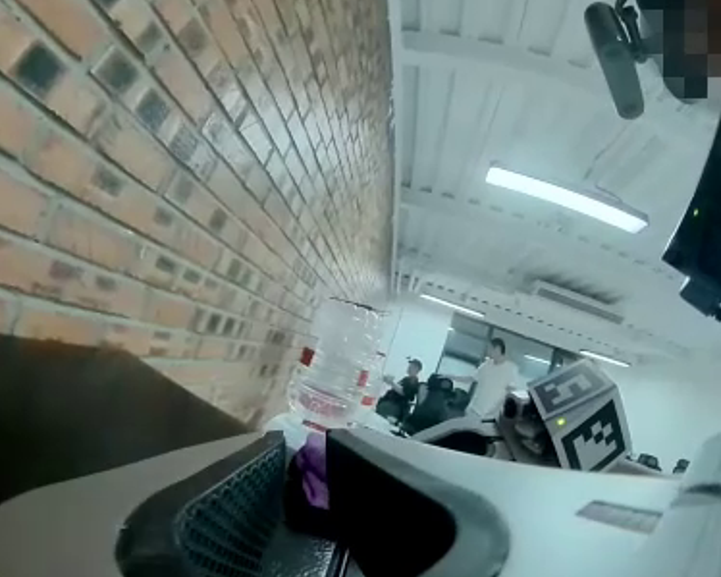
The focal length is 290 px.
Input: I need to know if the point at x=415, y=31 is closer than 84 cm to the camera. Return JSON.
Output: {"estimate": false}
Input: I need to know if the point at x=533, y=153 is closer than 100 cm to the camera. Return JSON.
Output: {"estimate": false}
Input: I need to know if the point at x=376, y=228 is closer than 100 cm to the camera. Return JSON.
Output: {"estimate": false}
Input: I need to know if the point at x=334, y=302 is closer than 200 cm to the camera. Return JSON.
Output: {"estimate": true}
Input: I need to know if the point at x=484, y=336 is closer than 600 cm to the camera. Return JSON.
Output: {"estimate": true}
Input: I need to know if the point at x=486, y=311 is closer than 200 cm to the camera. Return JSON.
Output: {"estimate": false}
